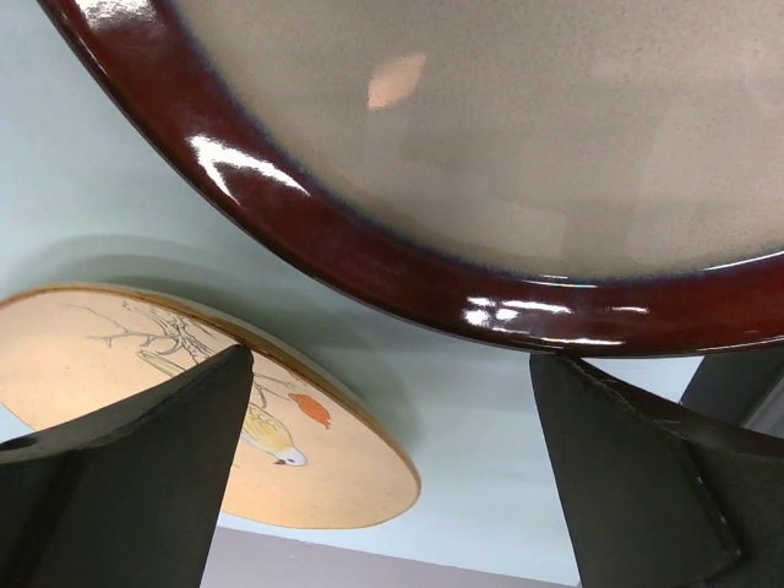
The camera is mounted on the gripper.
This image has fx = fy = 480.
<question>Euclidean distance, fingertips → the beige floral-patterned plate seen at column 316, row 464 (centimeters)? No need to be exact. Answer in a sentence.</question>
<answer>From the end effector fingertips to the beige floral-patterned plate seen at column 316, row 464 it is 11 cm.</answer>
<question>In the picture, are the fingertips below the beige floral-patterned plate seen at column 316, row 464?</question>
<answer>No.</answer>
